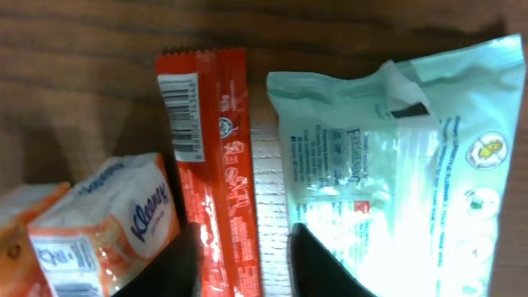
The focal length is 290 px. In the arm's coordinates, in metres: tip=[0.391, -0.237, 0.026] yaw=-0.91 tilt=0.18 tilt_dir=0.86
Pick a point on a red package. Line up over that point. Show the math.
Red package: pixel (202, 75)
Spot straight below the gripper: (241, 202)
Offset right in the image ≈ -0.015 m
Offset up in the image ≈ 0.049 m
Image right, in the arm's axes = (cos(yaw), sin(yaw)) = (cos(-0.91), sin(-0.91)) = (0.614, -0.790)
Image up, in the arm's axes = (-sin(yaw), cos(yaw)) = (0.790, 0.614)
Move = offset right × image right + offset up × image up = -0.015 × (0.614, -0.790) + 0.049 × (0.790, 0.614) = (0.030, 0.042) m
Target = tip + move = (0.391, -0.237) + (0.030, 0.042) = (0.421, -0.195) m
Distance to move = √(0.030² + 0.042²) = 0.052 m
Already lined up (within 0.02 m)? 0.052 ≥ 0.02, so no
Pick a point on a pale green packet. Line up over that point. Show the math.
Pale green packet: pixel (468, 78)
Spot straight below the gripper: (241, 202)
Offset right in the image ≈ 0.073 m
Offset up in the image ≈ 0.051 m
Image right, in the arm's axes = (cos(yaw), sin(yaw)) = (cos(-0.91), sin(-0.91)) = (0.614, -0.790)
Image up, in the arm's axes = (-sin(yaw), cos(yaw)) = (0.790, 0.614)
Move = offset right × image right + offset up × image up = 0.073 × (0.614, -0.790) + 0.051 × (0.790, 0.614) = (0.085, -0.026) m
Target = tip + move = (0.391, -0.237) + (0.085, -0.026) = (0.476, -0.263) m
Distance to move = √(0.085² + (-0.026)²) = 0.089 m
Already lined up (within 0.02 m)? 0.089 ≥ 0.02, so no
